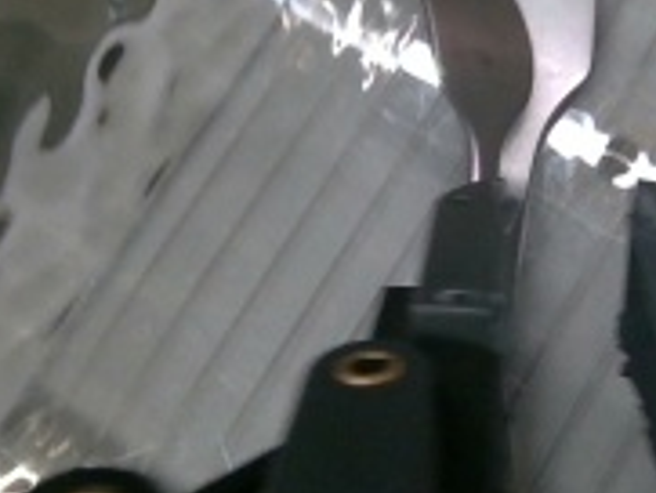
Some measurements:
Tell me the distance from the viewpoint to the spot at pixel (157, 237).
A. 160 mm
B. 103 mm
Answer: A.
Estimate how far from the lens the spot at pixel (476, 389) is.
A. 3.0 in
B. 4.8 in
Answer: A.
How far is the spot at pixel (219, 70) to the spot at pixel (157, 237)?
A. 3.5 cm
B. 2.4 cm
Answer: A.
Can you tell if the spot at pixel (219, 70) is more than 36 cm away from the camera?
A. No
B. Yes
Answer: A.
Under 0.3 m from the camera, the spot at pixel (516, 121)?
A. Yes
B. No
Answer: A.
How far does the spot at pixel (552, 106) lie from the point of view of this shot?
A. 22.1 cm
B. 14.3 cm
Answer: B.
